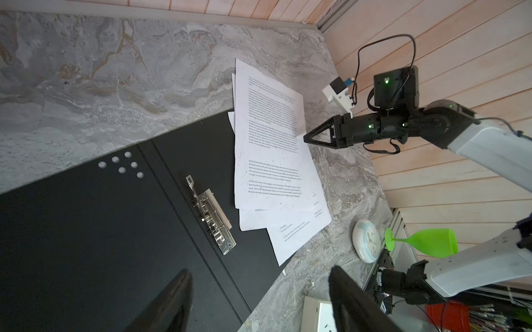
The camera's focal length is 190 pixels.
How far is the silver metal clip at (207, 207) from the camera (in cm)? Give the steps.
Physical size: about 13.3 cm
Endpoints: (188, 175), (231, 248)
Size in pixels = sqrt((231 - 188)^2 + (248 - 175)^2) = 85 px
Depth = focal length * physical size / size in pixels = 190 * 13.3 / 85 = 29.7 cm
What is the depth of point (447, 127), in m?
0.316
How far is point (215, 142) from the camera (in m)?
0.333
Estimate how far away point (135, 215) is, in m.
0.246
